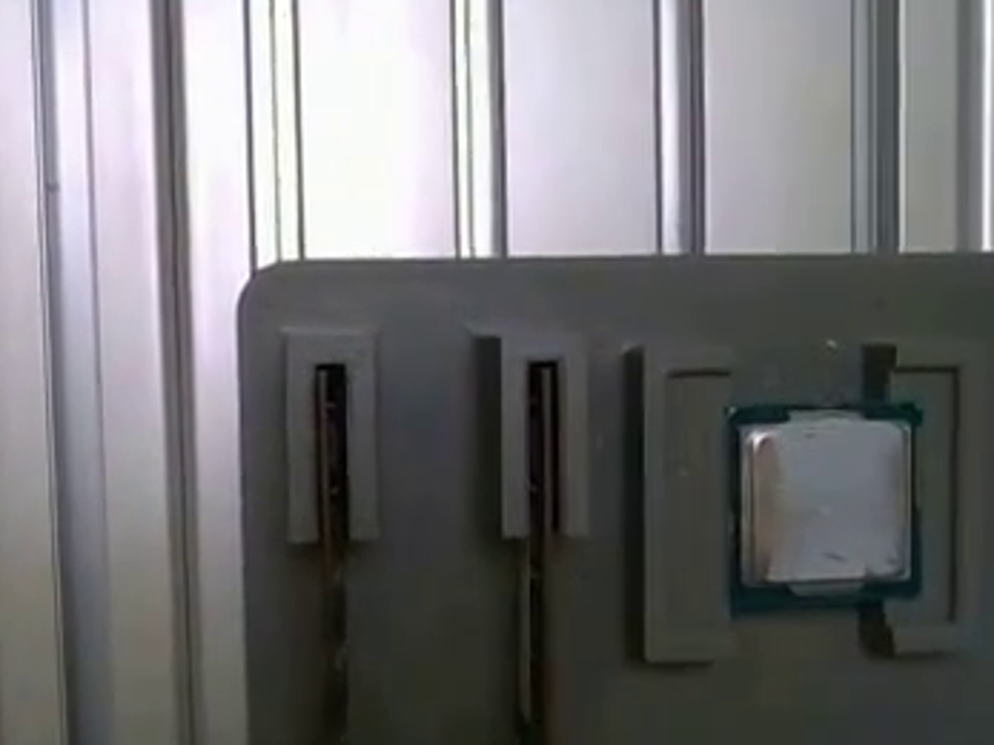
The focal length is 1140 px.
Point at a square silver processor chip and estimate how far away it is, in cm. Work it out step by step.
Position in the image: (826, 474)
Edge pixels: (826, 411), (826, 585)
Span in the image = 585 - 411 = 174 px
Physical span ≈ 3.2 cm
Depth = focal length * physical span / span in the image = 1140 * 3.2 / 174 = 21.0 cm
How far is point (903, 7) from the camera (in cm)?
22.1
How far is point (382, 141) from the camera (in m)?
0.218
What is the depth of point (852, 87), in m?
0.220
